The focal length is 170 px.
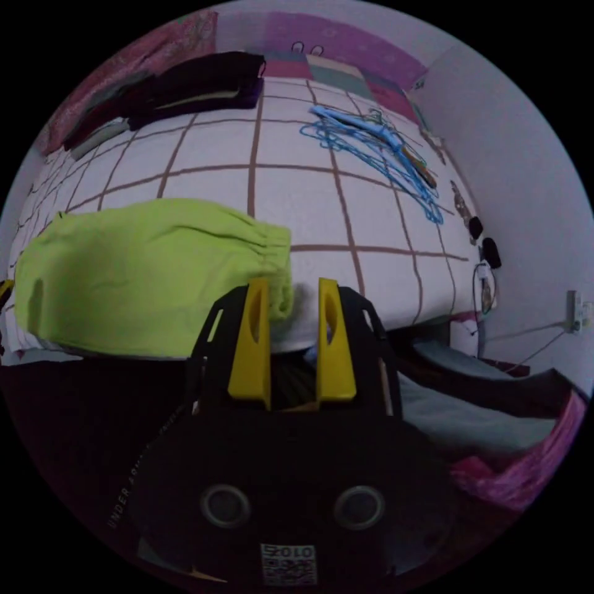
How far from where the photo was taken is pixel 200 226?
0.18m

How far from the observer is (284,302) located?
20.2 centimetres

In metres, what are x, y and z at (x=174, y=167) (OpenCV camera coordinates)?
(-0.186, -0.209, 0.179)

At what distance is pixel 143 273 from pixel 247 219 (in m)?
0.15

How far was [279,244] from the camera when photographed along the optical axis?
20.3cm

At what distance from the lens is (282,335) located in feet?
0.70

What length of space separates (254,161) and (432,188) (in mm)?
425

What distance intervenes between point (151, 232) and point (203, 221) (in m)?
0.07

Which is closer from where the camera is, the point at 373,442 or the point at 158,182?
the point at 373,442

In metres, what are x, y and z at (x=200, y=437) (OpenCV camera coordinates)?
(-0.030, 0.043, 0.041)

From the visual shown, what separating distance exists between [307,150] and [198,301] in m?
0.29

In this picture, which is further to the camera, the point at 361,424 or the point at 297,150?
the point at 297,150

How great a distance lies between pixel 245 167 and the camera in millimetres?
203

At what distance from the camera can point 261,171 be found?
0.21 meters

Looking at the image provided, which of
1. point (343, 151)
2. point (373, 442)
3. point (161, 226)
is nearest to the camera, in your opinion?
point (373, 442)

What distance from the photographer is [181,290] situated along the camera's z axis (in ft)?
0.58

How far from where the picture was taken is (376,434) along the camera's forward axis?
42 millimetres

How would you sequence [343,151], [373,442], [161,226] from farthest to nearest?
[343,151]
[161,226]
[373,442]

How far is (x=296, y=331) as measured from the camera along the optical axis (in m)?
0.22

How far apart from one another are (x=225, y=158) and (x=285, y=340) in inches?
11.14

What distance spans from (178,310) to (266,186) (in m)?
0.20

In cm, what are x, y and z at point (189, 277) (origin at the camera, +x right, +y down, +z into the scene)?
(-12.2, -3.0, 17.8)

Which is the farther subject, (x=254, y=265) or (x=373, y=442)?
(x=254, y=265)
